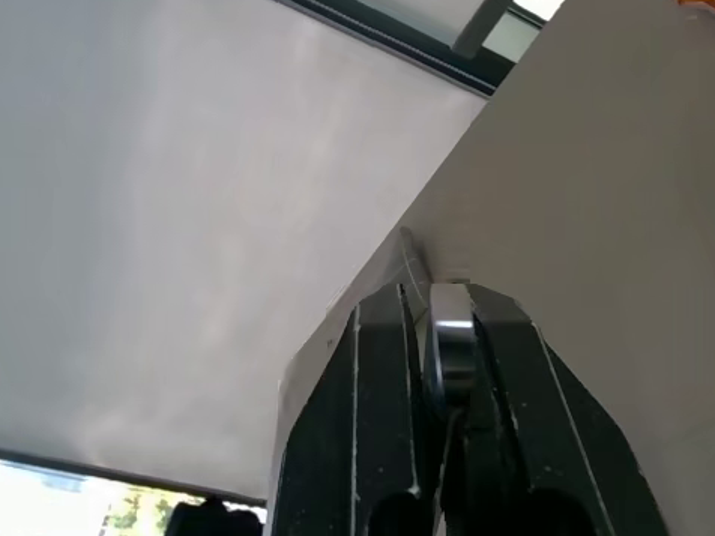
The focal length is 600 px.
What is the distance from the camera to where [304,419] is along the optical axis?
0.067 m

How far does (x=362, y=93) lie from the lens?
0.809m

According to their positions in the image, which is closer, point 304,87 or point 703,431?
point 703,431

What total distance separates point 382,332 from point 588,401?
0.083 ft

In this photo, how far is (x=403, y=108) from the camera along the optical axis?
818 millimetres

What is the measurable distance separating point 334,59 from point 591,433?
0.772 meters

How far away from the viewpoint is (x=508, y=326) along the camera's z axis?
77mm

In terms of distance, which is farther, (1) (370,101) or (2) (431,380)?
(1) (370,101)

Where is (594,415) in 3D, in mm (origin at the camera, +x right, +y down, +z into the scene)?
(26, 16, 65)

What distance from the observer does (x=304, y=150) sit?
0.881 meters

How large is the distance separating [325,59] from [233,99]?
0.144m

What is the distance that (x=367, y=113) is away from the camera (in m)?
0.830

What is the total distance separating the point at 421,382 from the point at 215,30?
0.774m

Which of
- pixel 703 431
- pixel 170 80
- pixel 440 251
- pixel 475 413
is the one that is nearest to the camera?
pixel 475 413

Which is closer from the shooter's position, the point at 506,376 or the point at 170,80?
the point at 506,376

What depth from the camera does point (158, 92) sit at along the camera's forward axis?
817mm

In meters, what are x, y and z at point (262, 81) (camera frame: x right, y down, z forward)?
(-0.128, -0.251, 0.806)

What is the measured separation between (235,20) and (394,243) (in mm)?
360

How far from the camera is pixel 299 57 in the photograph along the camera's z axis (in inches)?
30.63

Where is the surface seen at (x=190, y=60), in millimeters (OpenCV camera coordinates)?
(-220, -272, 784)

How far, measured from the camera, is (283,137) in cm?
86.6

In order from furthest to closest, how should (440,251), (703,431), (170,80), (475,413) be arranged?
1. (170,80)
2. (440,251)
3. (703,431)
4. (475,413)
